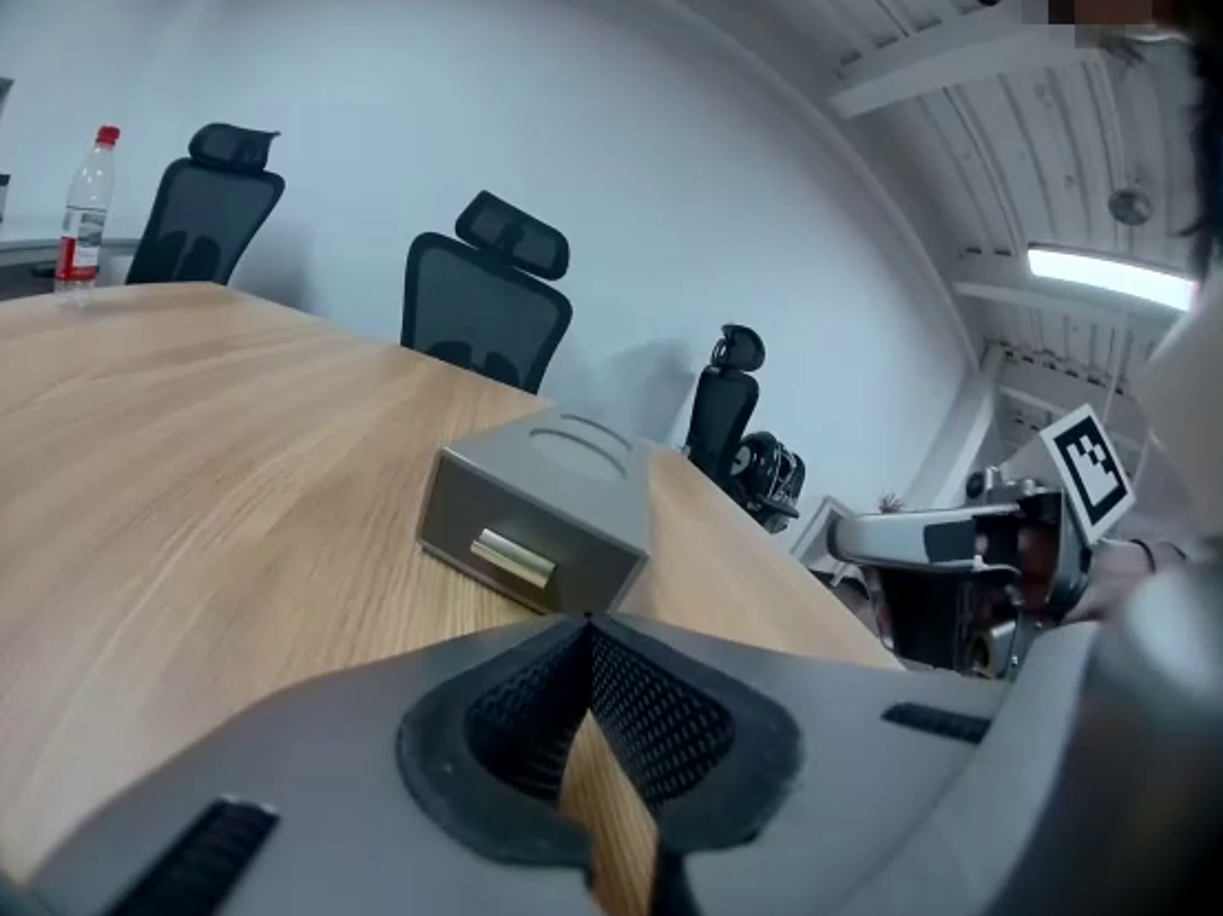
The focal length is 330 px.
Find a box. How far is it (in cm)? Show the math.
Position in the image: (538, 494)
Endpoints: (438, 452), (648, 557)
Span in the image = √((648 − 438)² + (557 − 452)²) = 235 px
True span ≈ 11.9 cm
Distance = focal length × true span ÷ span in the image = 330 × 11.9 ÷ 235 = 16.7 cm
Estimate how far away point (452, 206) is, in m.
1.132
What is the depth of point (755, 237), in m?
1.375
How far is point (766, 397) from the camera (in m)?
1.717
